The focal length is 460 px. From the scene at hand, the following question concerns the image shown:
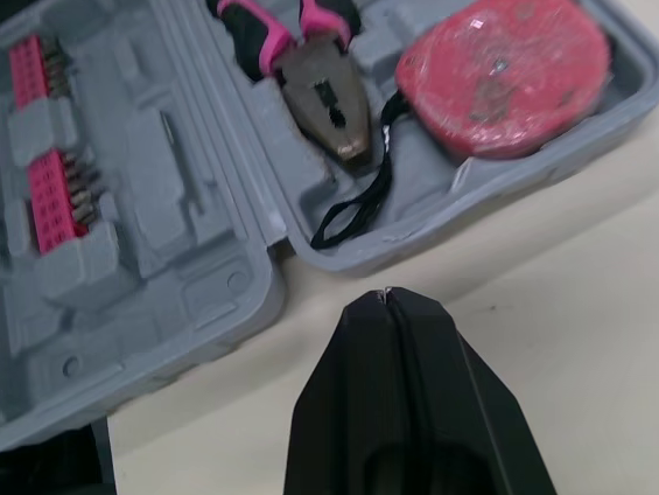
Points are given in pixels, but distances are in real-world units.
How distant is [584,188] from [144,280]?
16.9 cm

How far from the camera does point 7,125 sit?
0.782ft

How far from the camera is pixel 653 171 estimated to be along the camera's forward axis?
156 mm

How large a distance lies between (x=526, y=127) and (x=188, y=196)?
123 millimetres

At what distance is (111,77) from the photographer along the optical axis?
9.16 inches

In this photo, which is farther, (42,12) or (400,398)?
(42,12)

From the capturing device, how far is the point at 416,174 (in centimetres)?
17.3

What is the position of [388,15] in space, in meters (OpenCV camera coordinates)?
(0.026, -0.100, 0.198)

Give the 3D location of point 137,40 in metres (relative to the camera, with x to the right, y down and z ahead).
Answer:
(-0.098, -0.106, 0.238)

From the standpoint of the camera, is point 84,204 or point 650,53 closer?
point 650,53

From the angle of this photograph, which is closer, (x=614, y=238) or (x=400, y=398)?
(x=400, y=398)

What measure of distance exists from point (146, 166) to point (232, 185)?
4.5cm

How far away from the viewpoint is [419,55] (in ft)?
0.559

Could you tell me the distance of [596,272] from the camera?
150 millimetres

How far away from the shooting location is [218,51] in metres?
0.198

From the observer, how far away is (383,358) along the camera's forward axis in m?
0.068

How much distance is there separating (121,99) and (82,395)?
142 millimetres

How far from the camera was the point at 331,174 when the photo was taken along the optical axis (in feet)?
0.533

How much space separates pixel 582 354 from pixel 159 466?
15.2cm

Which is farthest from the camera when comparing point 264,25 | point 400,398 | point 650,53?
point 264,25

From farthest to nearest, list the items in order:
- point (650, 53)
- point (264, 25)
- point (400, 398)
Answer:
point (264, 25) > point (650, 53) > point (400, 398)

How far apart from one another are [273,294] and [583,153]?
0.112 m

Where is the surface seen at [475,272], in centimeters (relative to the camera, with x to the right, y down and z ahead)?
(5.1, 0.9, 16.0)
